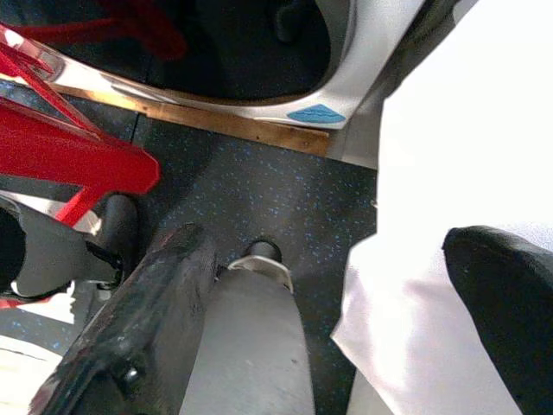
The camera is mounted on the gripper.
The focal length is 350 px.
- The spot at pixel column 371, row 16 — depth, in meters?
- about 0.317 m
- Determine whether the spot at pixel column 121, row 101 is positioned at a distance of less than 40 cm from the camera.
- no
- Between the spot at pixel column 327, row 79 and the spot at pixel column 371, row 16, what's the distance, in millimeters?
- about 103 mm
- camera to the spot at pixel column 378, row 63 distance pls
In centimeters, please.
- about 40.9 cm
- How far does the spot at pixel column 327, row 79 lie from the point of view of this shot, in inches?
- about 16.3 in
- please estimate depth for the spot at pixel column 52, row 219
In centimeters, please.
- about 38.2 cm
